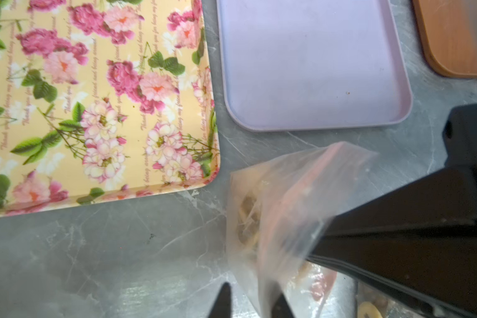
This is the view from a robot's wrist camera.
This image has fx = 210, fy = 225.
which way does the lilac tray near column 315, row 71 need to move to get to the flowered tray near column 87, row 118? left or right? left
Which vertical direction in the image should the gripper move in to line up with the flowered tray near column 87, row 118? up
